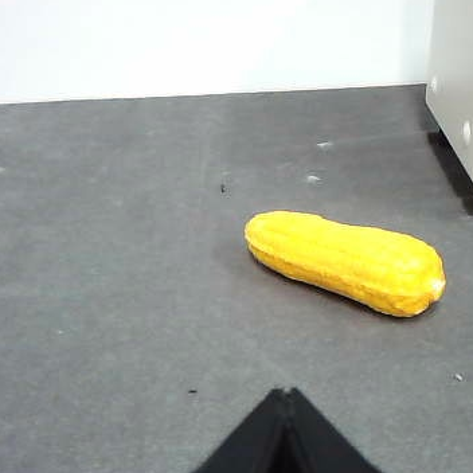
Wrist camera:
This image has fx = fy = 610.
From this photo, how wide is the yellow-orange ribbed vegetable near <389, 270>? approx. 0.039 meters
